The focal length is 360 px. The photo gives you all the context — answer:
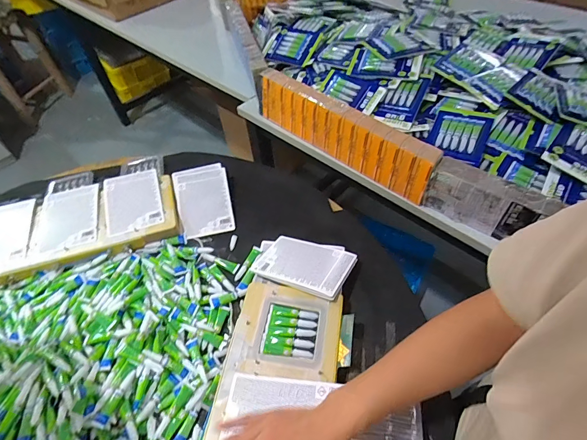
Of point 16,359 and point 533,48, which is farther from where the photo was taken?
point 533,48

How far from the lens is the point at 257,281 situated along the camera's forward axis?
64.5 centimetres

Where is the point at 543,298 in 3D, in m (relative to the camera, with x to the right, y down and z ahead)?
(0.199, 0.063, 0.282)

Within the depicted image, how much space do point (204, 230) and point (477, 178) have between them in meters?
0.547

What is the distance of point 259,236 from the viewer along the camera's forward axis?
739 millimetres

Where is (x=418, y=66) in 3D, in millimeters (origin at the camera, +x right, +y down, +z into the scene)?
(302, -373, 859)

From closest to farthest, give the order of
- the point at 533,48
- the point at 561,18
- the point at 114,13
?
1. the point at 533,48
2. the point at 561,18
3. the point at 114,13

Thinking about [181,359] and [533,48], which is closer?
[181,359]

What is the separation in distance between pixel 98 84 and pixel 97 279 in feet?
6.703

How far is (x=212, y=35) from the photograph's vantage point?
140.4 cm

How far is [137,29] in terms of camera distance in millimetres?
1384

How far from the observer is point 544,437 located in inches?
10.35

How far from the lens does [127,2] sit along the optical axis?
4.913 ft

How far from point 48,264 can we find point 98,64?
176.5 centimetres

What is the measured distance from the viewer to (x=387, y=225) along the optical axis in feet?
5.096

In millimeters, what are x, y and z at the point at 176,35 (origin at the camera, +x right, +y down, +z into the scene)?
(-463, -728, 1401)

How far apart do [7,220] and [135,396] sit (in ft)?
1.702

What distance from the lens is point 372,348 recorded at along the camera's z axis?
0.584 metres

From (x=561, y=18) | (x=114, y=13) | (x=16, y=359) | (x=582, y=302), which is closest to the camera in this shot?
(x=582, y=302)

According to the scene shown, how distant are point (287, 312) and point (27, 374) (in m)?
0.407

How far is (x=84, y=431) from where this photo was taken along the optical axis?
0.504m

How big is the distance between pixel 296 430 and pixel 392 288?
34.6cm

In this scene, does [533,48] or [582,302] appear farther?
[533,48]
